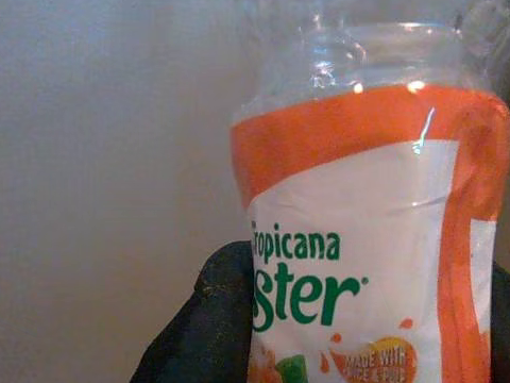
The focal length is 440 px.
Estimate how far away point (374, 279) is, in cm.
6.2
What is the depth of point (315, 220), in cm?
6.5
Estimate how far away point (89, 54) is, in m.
0.227
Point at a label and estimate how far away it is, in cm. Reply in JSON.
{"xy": [371, 188], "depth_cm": 6.2}
